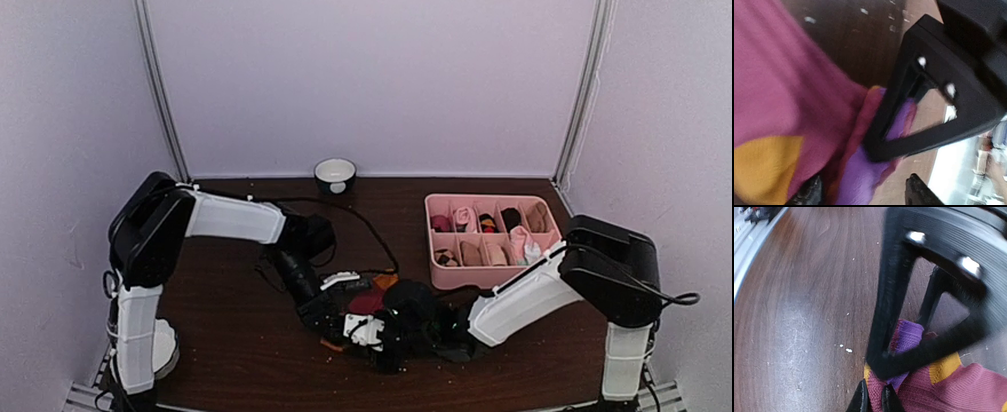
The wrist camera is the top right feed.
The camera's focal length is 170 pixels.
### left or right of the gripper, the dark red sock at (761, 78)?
Pretty sure it's left.

